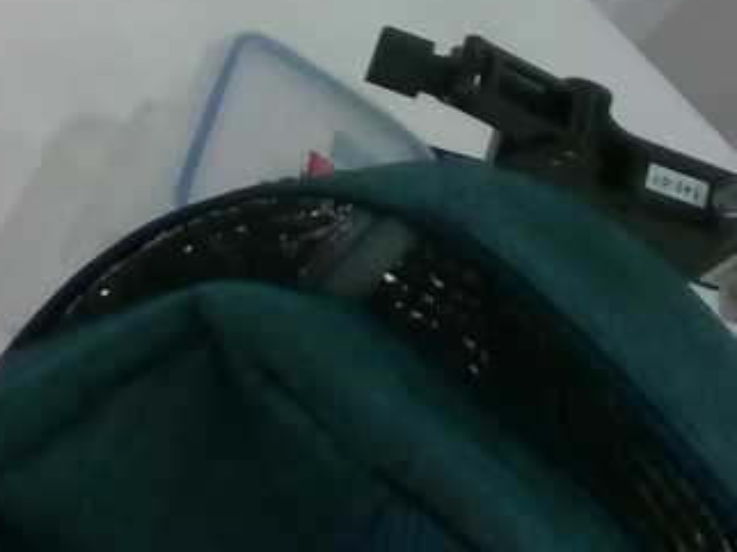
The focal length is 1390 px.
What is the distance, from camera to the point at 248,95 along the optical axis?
21.27 inches

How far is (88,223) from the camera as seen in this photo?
43.0 cm

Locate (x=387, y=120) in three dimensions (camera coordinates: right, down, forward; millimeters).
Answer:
(8, -67, 600)

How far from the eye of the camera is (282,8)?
23.85 inches

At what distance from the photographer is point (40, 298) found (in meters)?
0.396

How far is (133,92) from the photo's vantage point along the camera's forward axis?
1.613 feet

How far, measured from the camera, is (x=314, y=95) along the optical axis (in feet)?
1.882

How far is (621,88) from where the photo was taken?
31.75 inches

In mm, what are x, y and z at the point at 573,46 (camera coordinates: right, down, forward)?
(117, -132, 800)

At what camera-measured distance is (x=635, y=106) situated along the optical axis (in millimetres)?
801

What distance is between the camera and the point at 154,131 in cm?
48.4

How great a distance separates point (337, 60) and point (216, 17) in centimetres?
6.5

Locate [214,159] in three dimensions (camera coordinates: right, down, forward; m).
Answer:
(-0.056, -0.042, 0.497)
